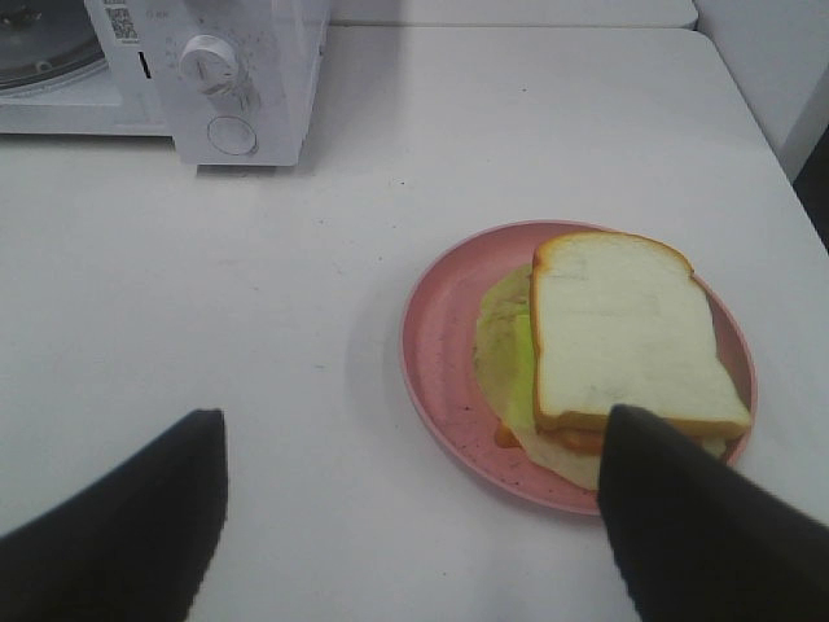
If something struck the round button @ 231,135 on its right as seen in the photo, would the round button @ 231,135 move toward the edge or the middle of the frame?
A. the middle
B. the edge

B

Pick the item nearer the photo's right edge: the sandwich or the round button @ 231,135?
A. the round button
B. the sandwich

B

Would the sandwich be cut away before the middle if you cropped the photo bit by bit from its left side?
A. yes
B. no

B

Plotting raw top-origin pixel (x, y) centers on a standard y-up chart, which point sits nearer the chart's bottom, the sandwich or the round button @ 231,135?
A. the round button
B. the sandwich

A

